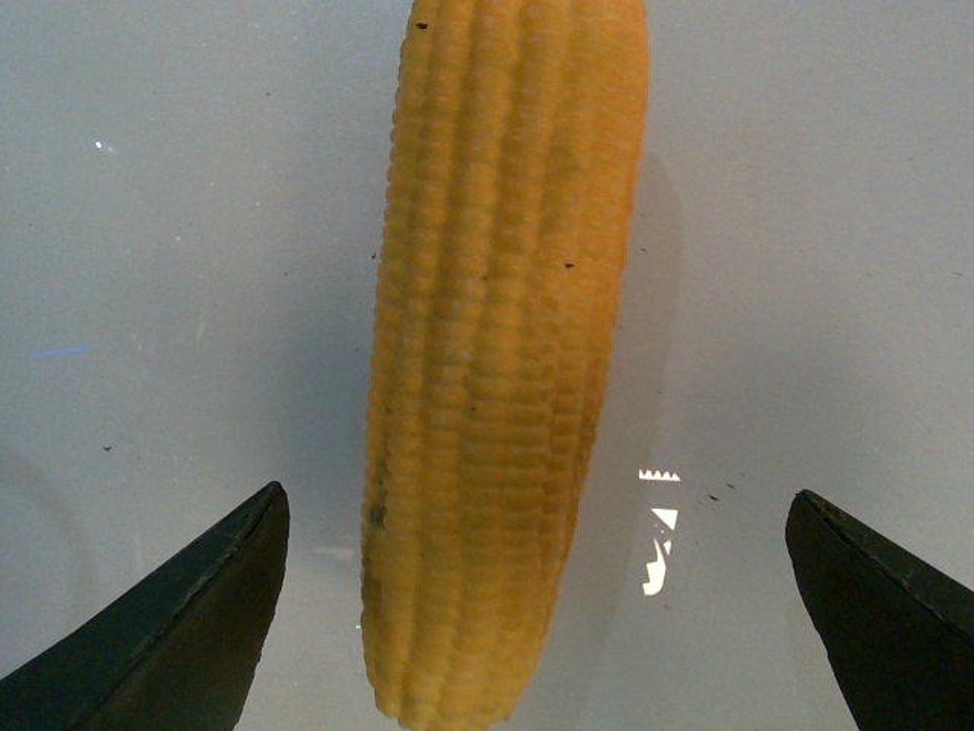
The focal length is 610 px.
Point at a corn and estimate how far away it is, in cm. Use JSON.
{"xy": [522, 95], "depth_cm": 9.6}
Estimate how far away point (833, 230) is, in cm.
14.5
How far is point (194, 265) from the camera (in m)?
0.17
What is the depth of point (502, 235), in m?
0.10
